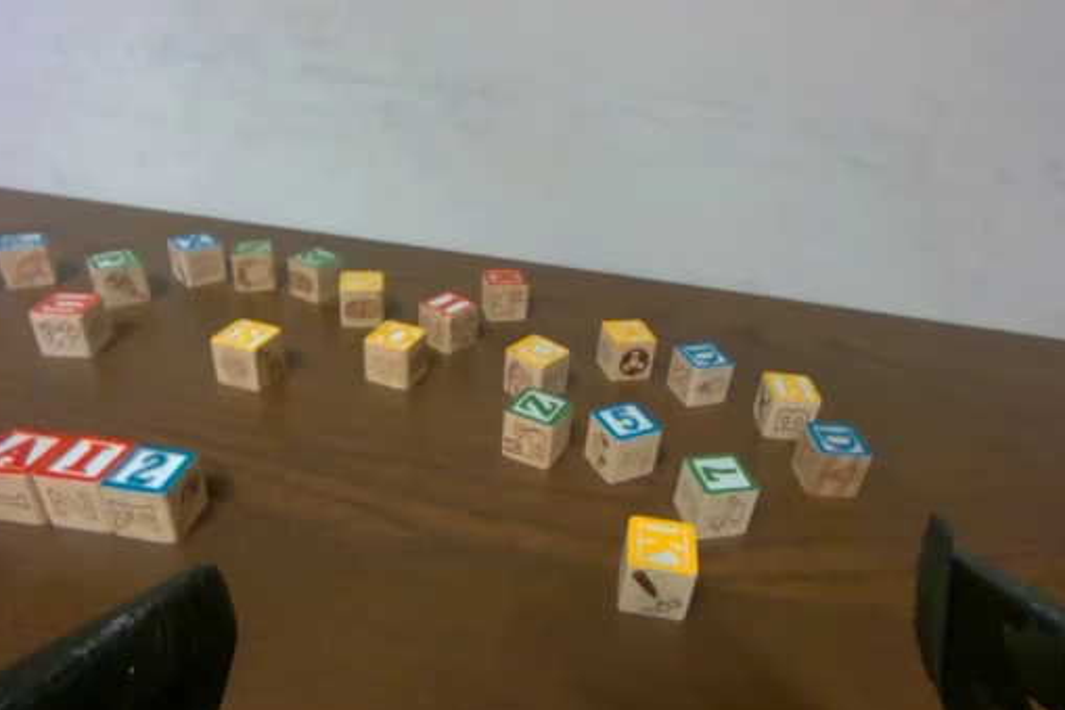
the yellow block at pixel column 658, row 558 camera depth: 29.0 centimeters
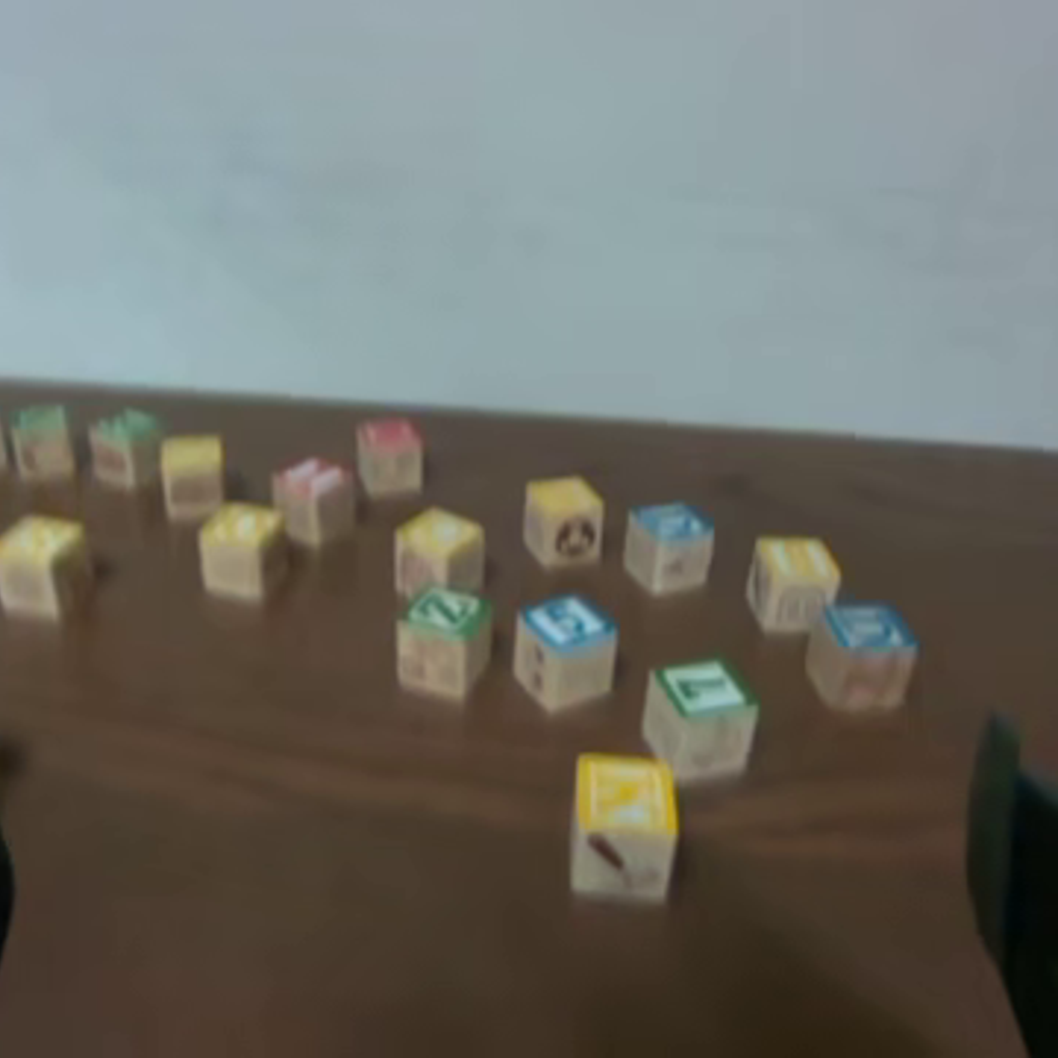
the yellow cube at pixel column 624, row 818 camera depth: 29.0 centimeters
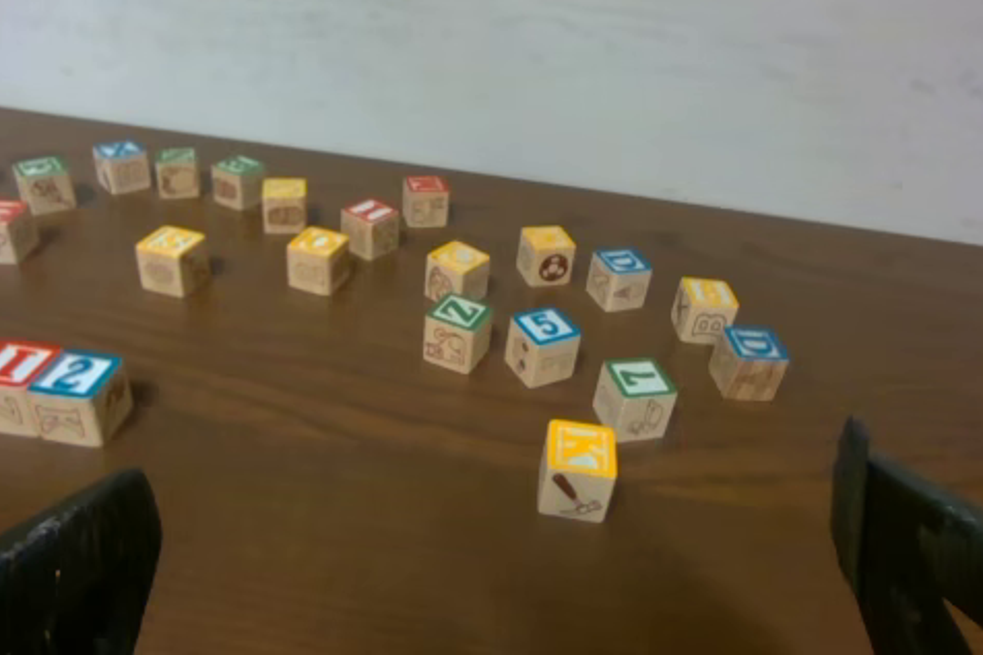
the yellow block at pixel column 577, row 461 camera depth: 29.0 centimeters
